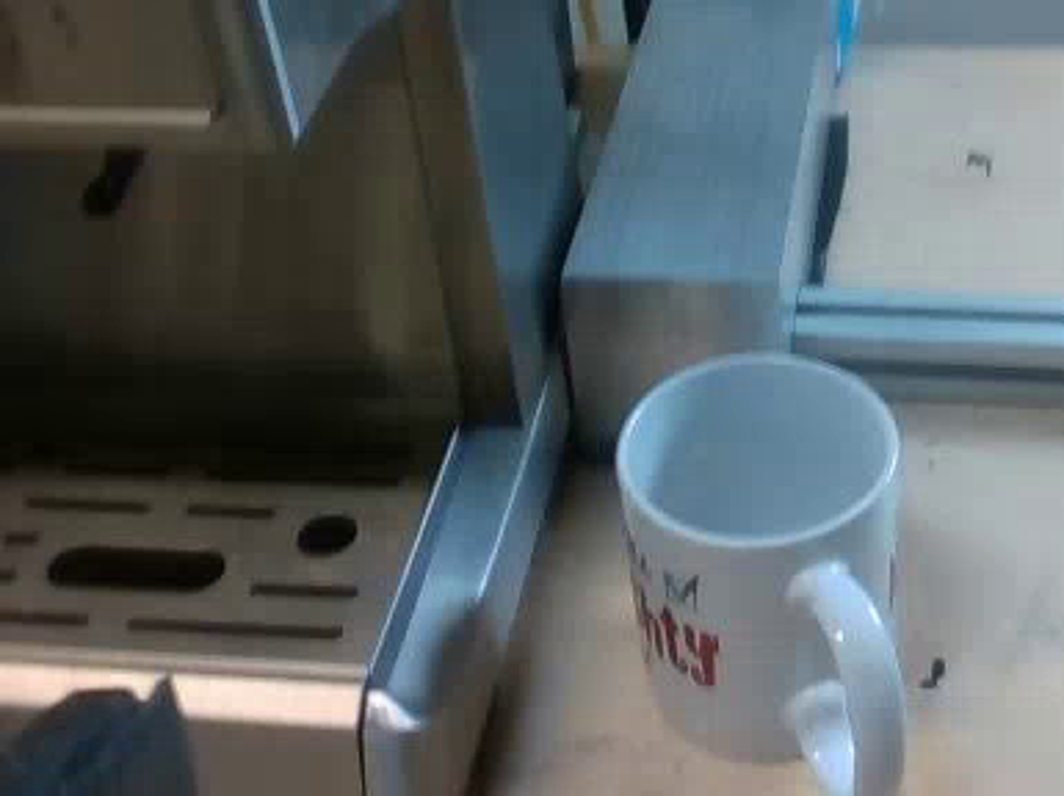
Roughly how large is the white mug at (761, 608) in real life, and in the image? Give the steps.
Actual size ≈ 12.2 cm
Endpoints: (756, 354), (765, 758)
Apparent size = √((765 − 756)² + (758 − 354)²) = 404 px
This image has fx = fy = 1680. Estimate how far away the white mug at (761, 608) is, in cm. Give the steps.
Depth = focal length × actual size / apparent size = 1680 × 12.2 / 404 = 50.7 cm
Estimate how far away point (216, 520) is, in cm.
53.4
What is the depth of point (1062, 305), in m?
0.629
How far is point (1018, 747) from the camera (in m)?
0.512
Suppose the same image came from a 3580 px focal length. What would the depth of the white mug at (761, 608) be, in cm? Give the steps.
Depth = focal length × actual size / apparent size = 3580 × 12.2 / 404 = 108.1 cm
